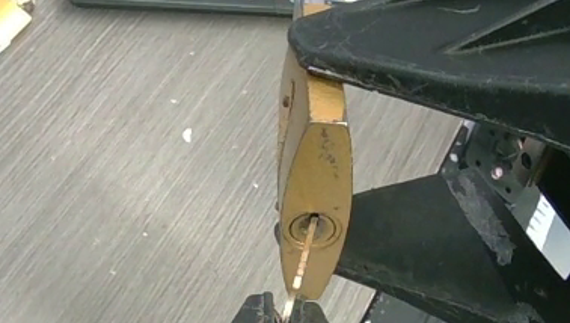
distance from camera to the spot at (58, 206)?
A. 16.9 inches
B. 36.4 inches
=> A
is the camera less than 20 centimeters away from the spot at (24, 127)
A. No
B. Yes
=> A
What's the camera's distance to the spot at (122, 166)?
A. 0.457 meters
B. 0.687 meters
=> A
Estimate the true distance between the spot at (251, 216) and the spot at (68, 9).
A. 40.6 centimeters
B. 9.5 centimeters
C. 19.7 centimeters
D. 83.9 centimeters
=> C
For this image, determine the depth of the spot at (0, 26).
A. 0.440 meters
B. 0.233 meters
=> A
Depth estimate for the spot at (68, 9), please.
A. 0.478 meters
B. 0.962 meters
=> A
